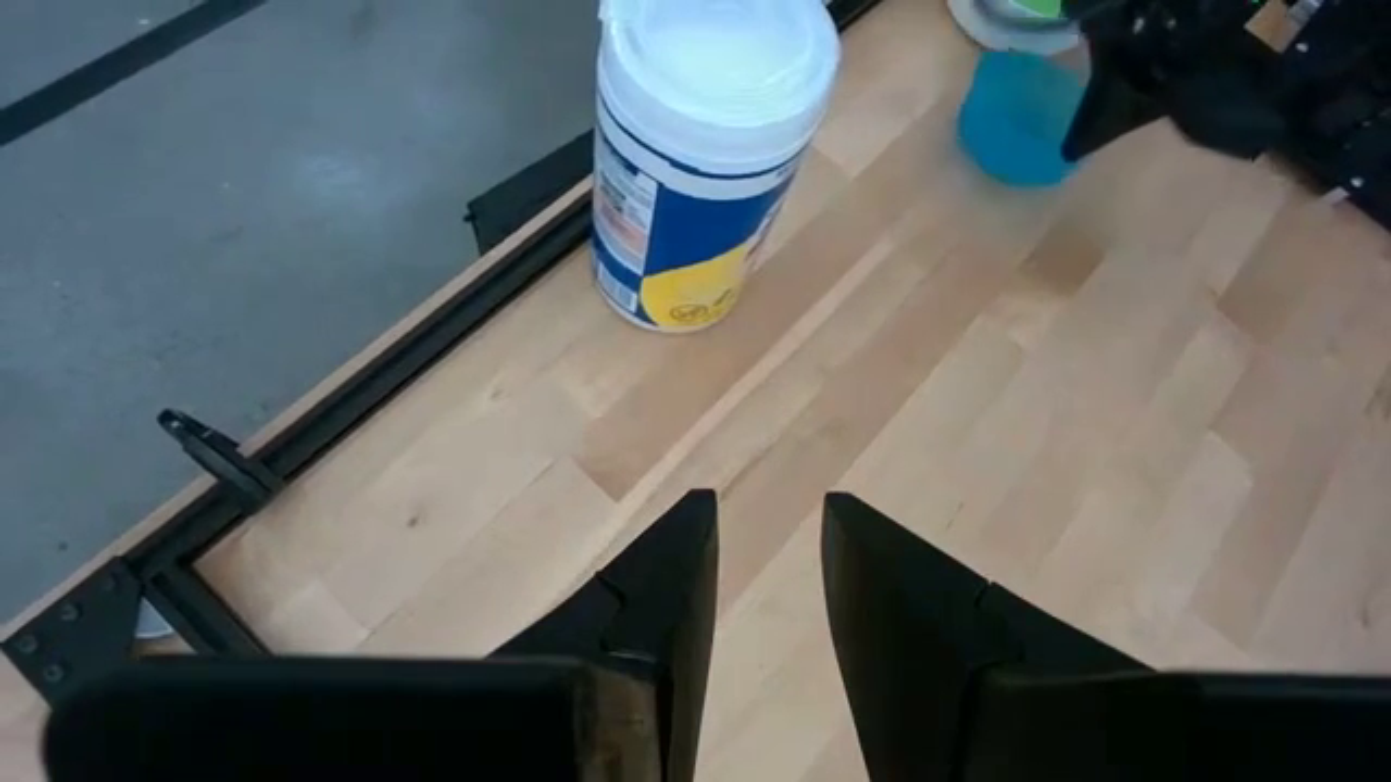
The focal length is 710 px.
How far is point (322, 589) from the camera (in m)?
0.396
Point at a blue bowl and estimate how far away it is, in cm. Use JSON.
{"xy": [1026, 90], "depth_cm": 57.2}
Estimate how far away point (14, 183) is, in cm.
132.1
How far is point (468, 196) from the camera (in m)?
1.470
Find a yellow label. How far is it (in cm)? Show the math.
Position in the image: (692, 292)
Edges: (647, 310), (741, 279)
Size in pixels = √((741 − 647)² + (310 − 279)²) = 99 px
Physical size ≈ 6.4 cm
Depth = focal length × physical size ÷ size in pixels = 710 × 6.4 ÷ 99 = 45.9 cm
